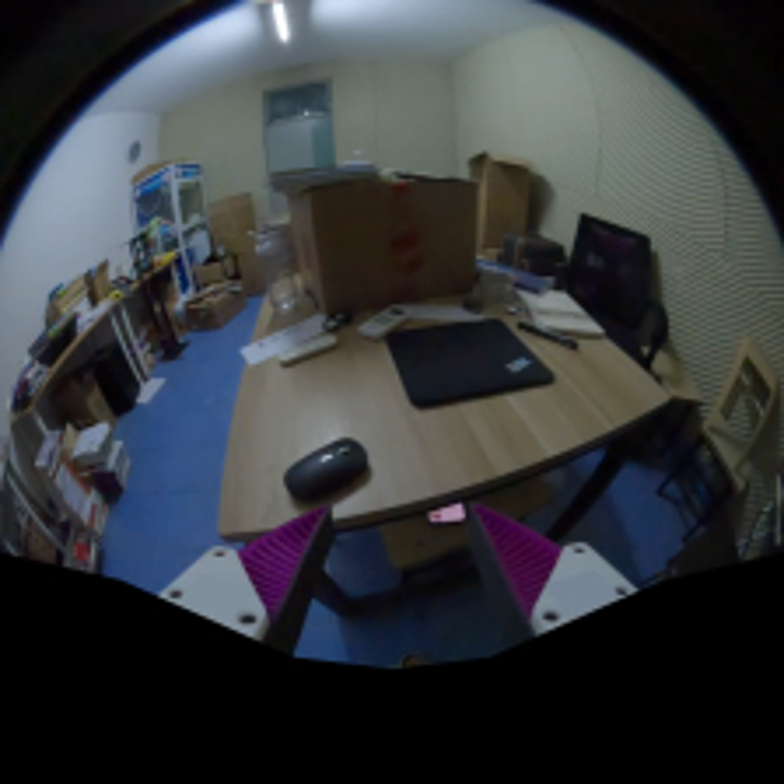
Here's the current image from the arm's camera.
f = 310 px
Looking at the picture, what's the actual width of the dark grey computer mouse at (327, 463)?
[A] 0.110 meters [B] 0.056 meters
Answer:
[B]
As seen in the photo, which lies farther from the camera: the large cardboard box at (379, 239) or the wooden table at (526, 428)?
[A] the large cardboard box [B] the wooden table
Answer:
[A]
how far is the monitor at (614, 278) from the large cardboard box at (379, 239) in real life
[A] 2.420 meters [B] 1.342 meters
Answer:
[B]
